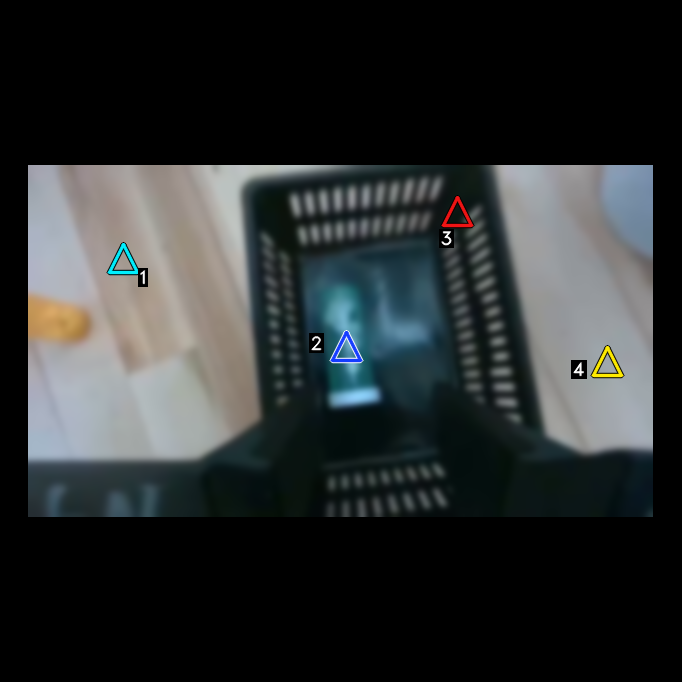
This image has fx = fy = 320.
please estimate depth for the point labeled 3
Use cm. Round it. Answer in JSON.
{"answer_cm": 16}
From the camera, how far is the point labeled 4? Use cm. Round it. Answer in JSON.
{"answer_cm": 18}
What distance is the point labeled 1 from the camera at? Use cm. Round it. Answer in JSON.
{"answer_cm": 19}
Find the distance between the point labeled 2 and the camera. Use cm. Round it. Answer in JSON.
{"answer_cm": 17}
